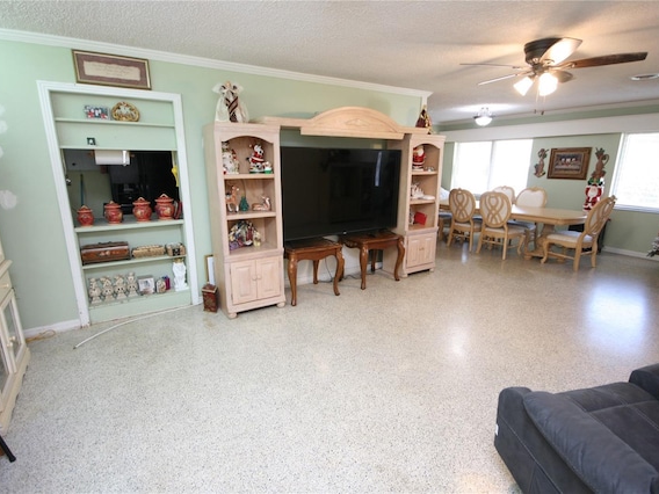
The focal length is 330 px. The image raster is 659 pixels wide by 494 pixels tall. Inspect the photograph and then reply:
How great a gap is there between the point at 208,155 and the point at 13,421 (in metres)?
2.26

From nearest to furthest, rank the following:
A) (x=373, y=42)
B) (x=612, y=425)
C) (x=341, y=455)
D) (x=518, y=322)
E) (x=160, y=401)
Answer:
1. (x=612, y=425)
2. (x=341, y=455)
3. (x=160, y=401)
4. (x=373, y=42)
5. (x=518, y=322)

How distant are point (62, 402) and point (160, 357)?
0.61m

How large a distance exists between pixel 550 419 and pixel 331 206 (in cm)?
269

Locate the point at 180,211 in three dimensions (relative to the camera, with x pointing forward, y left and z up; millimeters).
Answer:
(3163, 1429, 337)

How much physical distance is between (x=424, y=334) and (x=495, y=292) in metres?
1.45

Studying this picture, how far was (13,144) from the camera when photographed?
2.44 metres

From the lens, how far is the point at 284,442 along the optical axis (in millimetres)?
1749

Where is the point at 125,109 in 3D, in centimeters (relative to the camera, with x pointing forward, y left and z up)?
(277, 171, 115)

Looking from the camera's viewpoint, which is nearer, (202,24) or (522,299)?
(202,24)

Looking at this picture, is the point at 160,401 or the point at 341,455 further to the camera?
the point at 160,401

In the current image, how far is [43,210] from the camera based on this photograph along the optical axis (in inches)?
103

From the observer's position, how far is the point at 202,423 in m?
1.86

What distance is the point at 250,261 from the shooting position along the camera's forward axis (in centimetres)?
311

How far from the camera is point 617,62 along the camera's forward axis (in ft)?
7.66

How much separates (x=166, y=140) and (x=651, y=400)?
367 centimetres

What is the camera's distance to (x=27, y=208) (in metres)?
2.56

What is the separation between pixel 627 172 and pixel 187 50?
257 inches

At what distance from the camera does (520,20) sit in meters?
2.16

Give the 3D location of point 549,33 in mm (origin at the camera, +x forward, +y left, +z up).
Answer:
(2379, -1539, 1501)

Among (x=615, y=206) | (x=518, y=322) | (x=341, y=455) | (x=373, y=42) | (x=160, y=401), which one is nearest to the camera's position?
(x=341, y=455)

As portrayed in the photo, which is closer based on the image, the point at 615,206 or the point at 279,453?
the point at 279,453

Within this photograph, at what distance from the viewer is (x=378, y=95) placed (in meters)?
4.01
